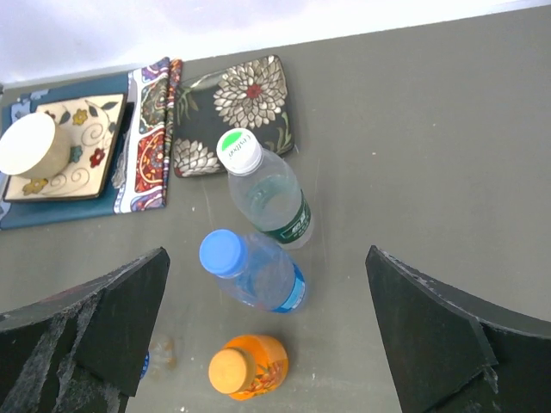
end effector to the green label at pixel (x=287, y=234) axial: 13.1 cm
